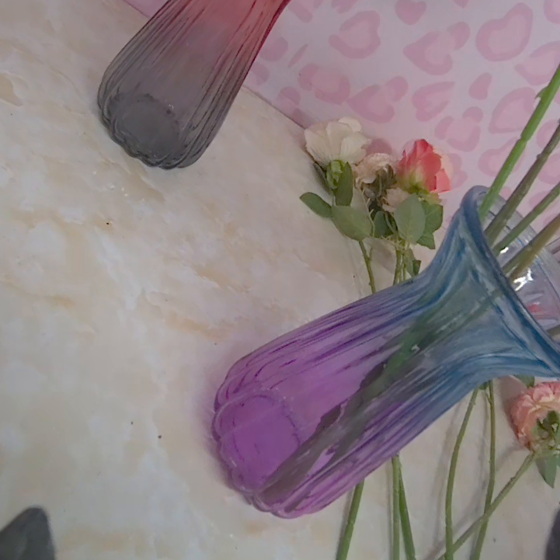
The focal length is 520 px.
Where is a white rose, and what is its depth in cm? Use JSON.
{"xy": [337, 142], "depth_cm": 64.2}
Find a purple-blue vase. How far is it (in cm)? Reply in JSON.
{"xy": [342, 388], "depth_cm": 29.3}
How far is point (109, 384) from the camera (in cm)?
32.0
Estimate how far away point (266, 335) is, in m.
0.436
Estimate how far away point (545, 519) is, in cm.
57.9
